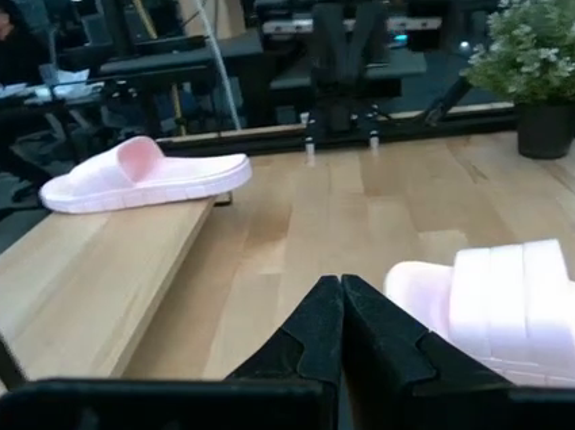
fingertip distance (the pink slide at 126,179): 0.44 m
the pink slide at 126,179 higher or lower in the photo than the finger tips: higher
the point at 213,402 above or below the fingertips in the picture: below
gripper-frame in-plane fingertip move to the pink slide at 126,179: left: 0.21 m; down: 0.07 m
